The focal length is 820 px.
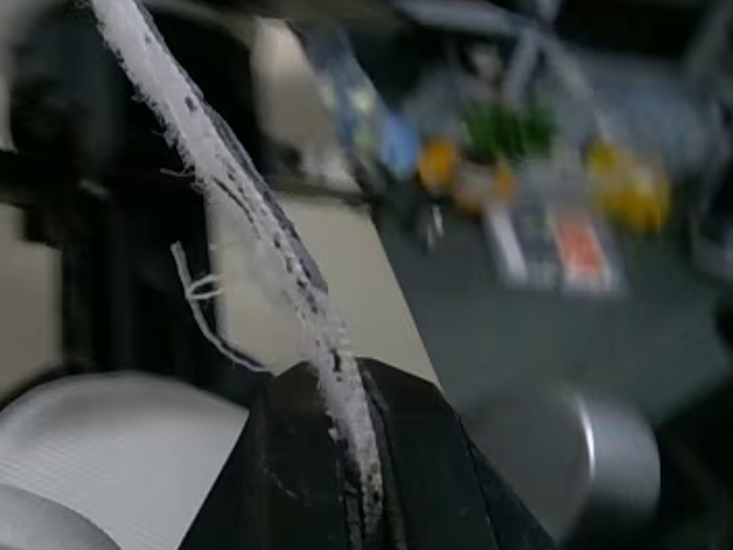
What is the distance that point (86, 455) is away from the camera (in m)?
0.11

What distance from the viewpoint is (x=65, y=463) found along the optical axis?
0.11 m

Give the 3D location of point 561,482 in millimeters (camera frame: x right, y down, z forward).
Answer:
(81, 87, 348)

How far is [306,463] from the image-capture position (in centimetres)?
6.8

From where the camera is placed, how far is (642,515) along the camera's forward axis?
35.9 cm

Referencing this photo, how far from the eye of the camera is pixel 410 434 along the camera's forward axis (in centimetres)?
7.3

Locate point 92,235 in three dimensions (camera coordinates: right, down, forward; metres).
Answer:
(-0.053, -0.008, 0.156)

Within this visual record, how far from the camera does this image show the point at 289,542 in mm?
61

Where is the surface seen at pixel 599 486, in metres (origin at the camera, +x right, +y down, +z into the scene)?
(0.094, 0.087, 0.343)

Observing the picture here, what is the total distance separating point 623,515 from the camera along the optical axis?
350 mm

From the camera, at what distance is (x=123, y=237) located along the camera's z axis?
0.506ft

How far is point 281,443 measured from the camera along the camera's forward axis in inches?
2.77
